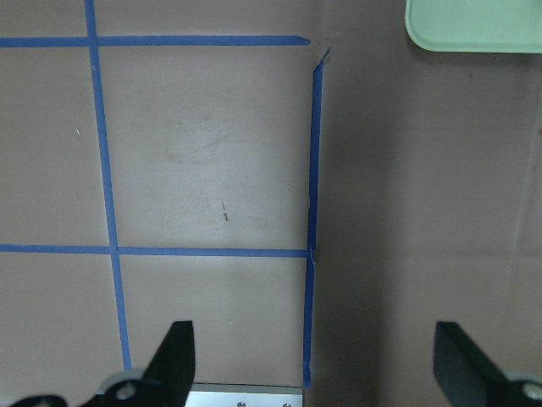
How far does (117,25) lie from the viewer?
0.416 meters

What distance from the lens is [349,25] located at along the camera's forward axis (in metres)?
0.409

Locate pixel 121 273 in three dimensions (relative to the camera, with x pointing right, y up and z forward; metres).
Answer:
(-0.197, -0.088, 0.497)

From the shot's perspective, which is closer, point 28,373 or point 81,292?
point 81,292

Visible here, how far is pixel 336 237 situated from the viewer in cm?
47.4

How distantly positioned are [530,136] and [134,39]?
1.453ft

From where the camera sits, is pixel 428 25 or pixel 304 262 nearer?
pixel 428 25

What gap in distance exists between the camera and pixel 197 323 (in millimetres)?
513

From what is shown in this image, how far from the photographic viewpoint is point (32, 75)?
1.419ft

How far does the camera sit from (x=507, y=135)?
1.426 ft

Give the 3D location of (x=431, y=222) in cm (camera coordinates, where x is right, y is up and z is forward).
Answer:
(18.0, -2.3, 46.5)

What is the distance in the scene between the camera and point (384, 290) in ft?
1.612

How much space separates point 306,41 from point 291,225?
20.5 cm

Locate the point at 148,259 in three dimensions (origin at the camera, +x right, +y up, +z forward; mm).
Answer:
(-161, -70, 491)

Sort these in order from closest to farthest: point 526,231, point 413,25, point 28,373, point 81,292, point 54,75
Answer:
point 413,25
point 54,75
point 526,231
point 81,292
point 28,373

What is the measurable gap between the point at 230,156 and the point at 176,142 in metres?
0.063

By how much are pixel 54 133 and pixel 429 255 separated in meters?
0.461

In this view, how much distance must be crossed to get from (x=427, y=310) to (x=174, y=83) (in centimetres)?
40.6

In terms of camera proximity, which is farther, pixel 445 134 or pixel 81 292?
pixel 81 292

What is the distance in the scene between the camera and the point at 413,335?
0.507 meters

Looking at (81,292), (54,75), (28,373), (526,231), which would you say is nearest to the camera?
(54,75)

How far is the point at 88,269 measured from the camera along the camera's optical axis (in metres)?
0.497

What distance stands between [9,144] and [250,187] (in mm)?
282
